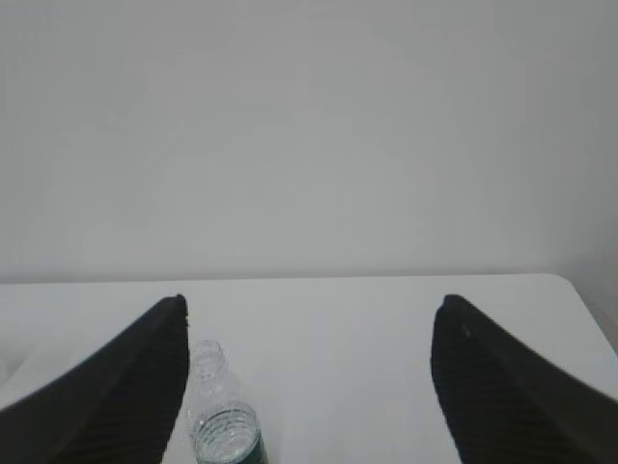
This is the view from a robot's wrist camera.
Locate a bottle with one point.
(223, 420)
